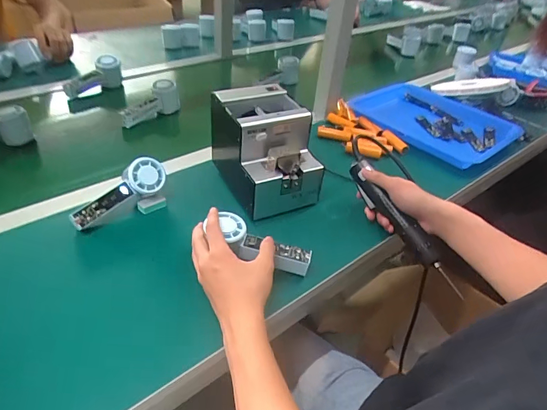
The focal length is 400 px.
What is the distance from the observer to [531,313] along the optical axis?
1.059 ft

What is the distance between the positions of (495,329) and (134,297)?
1.550ft

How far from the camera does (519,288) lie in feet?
1.845

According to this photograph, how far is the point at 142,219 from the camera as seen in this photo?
2.073ft

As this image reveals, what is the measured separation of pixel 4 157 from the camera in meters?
0.817

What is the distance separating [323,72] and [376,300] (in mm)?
578

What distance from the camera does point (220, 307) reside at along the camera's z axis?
465 mm

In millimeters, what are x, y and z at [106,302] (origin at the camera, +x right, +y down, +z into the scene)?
(-246, 143, 587)

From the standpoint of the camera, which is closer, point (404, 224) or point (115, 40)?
point (404, 224)

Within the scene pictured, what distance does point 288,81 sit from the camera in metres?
1.096

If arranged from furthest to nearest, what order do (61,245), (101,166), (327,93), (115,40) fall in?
(115,40) → (327,93) → (101,166) → (61,245)

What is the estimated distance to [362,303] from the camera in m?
1.019

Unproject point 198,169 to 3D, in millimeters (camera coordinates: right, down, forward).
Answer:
(-141, -67, 750)

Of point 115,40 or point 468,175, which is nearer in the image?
point 468,175

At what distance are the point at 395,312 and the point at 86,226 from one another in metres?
0.782

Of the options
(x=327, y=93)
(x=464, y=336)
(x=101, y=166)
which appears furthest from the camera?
(x=327, y=93)

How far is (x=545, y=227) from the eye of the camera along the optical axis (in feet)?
3.279

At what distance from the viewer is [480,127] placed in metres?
0.946

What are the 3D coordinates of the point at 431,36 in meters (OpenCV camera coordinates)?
(0.598, -0.640, 1.515)

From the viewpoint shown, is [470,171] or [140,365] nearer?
[140,365]

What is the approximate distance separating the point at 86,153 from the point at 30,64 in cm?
38.2

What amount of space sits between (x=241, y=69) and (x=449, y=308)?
96.5 cm

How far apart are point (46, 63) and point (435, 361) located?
113.2 centimetres
